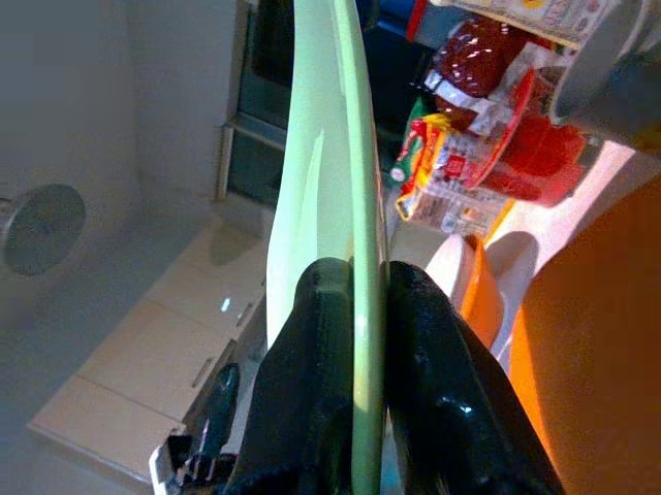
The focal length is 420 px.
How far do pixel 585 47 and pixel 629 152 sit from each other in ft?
0.327

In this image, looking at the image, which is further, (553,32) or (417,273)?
(553,32)

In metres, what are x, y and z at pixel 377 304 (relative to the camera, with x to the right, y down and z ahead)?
(0.007, 0.010, 0.067)

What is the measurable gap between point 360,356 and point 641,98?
25.9cm

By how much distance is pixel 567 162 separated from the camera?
1.235 ft

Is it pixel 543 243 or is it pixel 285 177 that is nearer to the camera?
pixel 285 177

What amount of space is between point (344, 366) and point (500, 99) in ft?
1.577

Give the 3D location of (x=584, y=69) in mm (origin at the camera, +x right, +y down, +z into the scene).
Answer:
(175, -120, 288)

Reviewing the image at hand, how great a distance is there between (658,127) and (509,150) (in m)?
0.144

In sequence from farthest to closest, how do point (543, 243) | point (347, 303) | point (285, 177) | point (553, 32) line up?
point (543, 243) → point (553, 32) → point (285, 177) → point (347, 303)

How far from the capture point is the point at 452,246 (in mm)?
471

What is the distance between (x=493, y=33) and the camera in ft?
1.386

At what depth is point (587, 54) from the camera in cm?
28.4

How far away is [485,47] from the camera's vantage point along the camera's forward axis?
17.15 inches

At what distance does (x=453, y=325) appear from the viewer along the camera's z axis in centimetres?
6.6

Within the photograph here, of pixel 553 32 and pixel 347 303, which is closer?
pixel 347 303

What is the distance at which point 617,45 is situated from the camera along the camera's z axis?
0.874ft

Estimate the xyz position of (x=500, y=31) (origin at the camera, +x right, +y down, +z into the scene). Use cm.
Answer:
(16.9, -21.1, 41.5)

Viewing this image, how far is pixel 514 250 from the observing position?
1.545 ft

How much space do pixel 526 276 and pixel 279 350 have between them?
0.407 meters

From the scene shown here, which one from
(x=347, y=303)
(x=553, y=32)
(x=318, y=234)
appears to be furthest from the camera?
(x=553, y=32)

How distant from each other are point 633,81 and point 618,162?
13.3 centimetres

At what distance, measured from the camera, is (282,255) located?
22.0 cm
